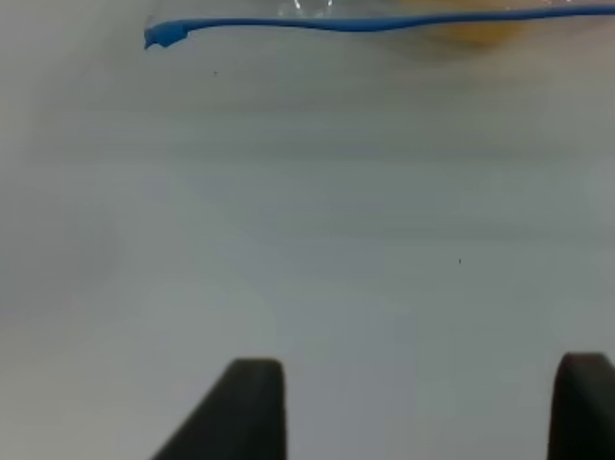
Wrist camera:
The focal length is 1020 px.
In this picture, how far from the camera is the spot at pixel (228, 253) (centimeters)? 38.0 centimeters
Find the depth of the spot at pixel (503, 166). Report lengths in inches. 15.9 inches
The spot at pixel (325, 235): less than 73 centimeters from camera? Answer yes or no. yes
